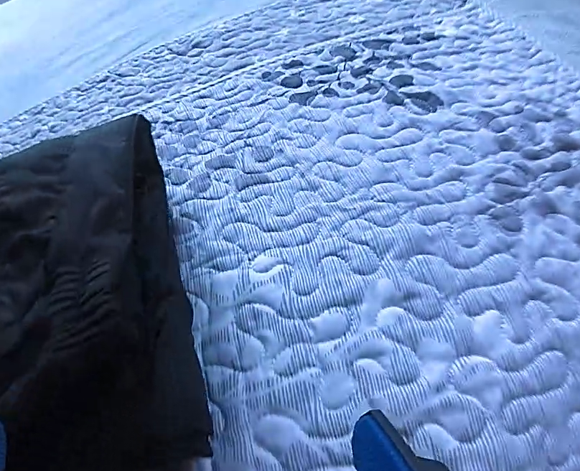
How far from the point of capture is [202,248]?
29.9 centimetres

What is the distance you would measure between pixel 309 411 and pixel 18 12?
1321 millimetres

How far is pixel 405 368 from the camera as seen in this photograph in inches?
8.59

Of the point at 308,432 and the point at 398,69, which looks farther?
the point at 398,69

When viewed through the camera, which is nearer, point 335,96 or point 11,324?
point 11,324

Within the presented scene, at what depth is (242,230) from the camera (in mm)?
303

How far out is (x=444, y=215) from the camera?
0.281 metres

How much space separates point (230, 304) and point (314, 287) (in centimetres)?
5.2

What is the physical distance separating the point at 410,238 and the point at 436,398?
4.06 inches

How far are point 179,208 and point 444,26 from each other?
37.6 cm

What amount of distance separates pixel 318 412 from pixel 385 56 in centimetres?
36.3

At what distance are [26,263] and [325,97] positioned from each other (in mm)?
307

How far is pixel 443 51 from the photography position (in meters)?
0.421

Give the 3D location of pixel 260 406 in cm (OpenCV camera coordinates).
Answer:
(-1.3, 8.8, 21.7)

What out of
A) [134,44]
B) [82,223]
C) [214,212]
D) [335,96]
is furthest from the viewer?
[134,44]

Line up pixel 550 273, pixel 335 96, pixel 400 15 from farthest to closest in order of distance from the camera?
pixel 400 15
pixel 335 96
pixel 550 273

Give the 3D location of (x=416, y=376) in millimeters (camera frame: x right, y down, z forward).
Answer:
(69, 70, 215)

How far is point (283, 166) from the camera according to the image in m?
0.347

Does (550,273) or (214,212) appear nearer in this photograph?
(550,273)

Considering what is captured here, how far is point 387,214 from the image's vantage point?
0.947 ft

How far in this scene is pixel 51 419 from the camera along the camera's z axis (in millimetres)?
150

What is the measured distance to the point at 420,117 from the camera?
1.166 ft

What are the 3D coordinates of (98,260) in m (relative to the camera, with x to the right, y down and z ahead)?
(-0.081, 0.010, 0.175)
